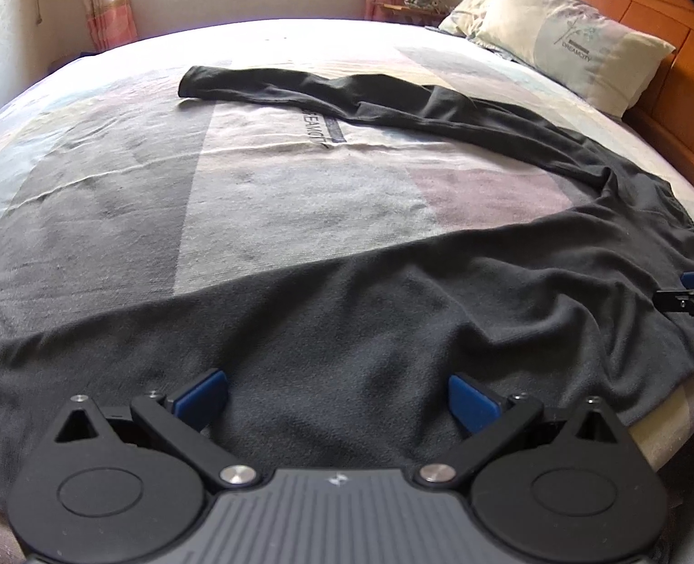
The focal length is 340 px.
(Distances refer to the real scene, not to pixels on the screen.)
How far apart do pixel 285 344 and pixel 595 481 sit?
134 mm

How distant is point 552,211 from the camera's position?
259 millimetres

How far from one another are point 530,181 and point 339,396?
0.927 feet

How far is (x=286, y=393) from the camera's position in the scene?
0.138 metres

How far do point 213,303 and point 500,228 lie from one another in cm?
18.4

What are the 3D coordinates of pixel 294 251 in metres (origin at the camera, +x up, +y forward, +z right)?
(0.017, 0.193, -0.030)

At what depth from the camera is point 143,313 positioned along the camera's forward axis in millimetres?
154

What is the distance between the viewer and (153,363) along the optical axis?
0.139 meters

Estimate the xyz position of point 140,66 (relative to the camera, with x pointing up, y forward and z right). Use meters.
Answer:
(0.469, 0.516, -0.437)

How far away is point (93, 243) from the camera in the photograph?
0.606 feet

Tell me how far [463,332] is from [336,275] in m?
0.071

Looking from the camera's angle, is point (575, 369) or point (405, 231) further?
point (405, 231)

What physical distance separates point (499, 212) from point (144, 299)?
253 mm

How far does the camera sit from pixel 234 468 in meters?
0.059

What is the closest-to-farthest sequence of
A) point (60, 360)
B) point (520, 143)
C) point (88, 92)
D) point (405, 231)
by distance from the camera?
1. point (60, 360)
2. point (405, 231)
3. point (520, 143)
4. point (88, 92)

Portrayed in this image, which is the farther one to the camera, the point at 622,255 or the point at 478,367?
the point at 622,255

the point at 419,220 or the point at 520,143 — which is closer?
the point at 419,220

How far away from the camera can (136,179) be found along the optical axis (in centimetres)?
23.1

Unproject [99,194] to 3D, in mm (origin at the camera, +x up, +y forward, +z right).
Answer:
(75, 219, -203)

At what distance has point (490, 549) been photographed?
36 millimetres

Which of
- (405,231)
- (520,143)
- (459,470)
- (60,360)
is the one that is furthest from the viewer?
(520,143)

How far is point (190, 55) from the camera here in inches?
21.28

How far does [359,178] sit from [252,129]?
12.8 cm
